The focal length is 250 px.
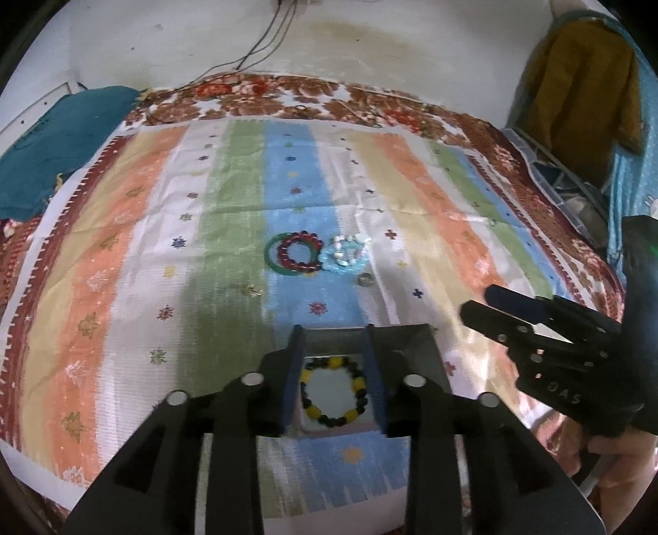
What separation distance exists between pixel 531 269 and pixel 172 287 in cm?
69.3

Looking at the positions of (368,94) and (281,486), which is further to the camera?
(368,94)

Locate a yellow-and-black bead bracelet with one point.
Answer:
[332,391]

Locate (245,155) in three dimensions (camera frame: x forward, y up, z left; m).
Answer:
(0.474, 0.247, 0.186)

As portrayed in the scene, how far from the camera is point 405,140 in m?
0.70

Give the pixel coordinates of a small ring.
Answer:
[364,280]

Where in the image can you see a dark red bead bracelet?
[299, 251]

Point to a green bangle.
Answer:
[273, 257]

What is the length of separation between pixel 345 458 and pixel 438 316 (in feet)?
0.72

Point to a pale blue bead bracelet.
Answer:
(345,259)

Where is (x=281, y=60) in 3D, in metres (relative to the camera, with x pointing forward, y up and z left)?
(0.673, 0.774, 0.191)

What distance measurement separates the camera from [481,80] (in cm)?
78.3

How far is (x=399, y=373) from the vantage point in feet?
0.28

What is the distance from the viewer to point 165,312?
24.7cm

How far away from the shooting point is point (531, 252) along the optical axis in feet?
1.68

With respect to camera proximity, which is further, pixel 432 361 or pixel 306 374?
pixel 306 374

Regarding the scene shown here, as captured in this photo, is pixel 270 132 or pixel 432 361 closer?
pixel 432 361

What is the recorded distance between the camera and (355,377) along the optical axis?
0.26 metres

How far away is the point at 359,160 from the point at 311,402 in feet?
1.67

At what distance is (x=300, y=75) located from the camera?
73.0cm

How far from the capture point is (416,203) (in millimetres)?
484

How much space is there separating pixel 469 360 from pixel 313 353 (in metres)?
0.21
